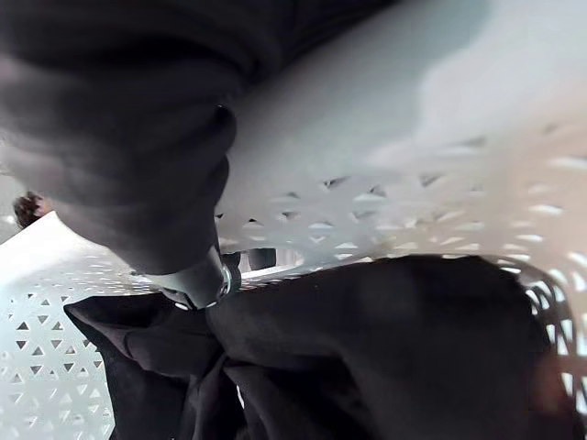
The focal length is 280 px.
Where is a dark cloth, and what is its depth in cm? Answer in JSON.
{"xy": [119, 87], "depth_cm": 3.7}
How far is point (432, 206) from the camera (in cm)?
8.7
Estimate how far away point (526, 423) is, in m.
0.120
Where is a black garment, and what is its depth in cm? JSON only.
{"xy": [413, 347], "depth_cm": 13.0}
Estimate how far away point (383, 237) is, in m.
0.109
